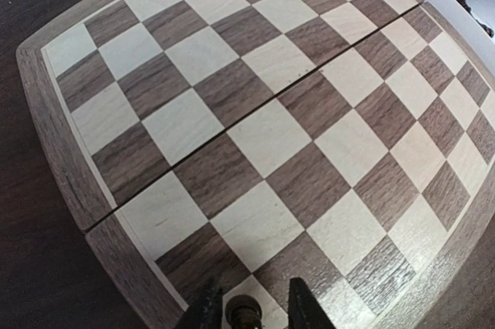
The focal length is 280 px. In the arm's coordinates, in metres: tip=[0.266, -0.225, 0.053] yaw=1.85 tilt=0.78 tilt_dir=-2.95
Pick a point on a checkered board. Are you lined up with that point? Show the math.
Checkered board: at (256, 171)
Spot straight below the gripper: (252, 283)
Error right in the image ≈ 0.002 m
Error up in the image ≈ 0.049 m
Image right, in the arm's axes = (cos(yaw), sin(yaw)) = (cos(1.85), sin(1.85)) = (-0.276, 0.961)
Image up, in the arm's axes = (-sin(yaw), cos(yaw)) = (-0.961, -0.276)
Move = error right * image right + error up * image up = 0.002 * (-0.276, 0.961) + 0.049 * (-0.961, -0.276) = (-0.048, -0.012) m
Goal = tip + move = (0.266, -0.225) + (-0.048, -0.012) = (0.218, -0.237) m
Distance to move = sqrt((-0.048)^2 + (-0.012)^2) = 0.049 m
Lined up (within 0.02 m)? 0.049 >= 0.02, so no
